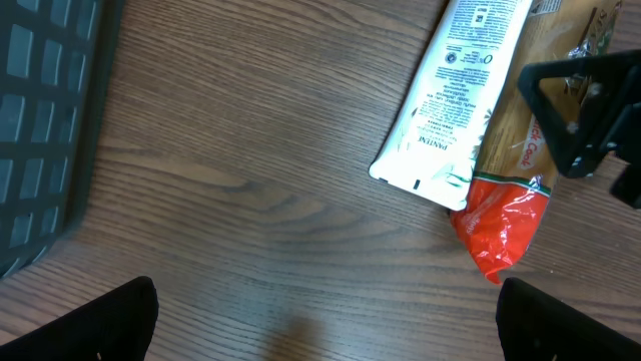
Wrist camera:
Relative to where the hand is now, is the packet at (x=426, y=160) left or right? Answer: Right.
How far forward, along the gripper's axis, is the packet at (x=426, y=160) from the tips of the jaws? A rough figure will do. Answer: 6in.
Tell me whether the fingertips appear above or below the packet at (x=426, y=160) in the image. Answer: Below.
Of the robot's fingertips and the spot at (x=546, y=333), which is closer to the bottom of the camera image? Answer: The spot at (x=546, y=333).
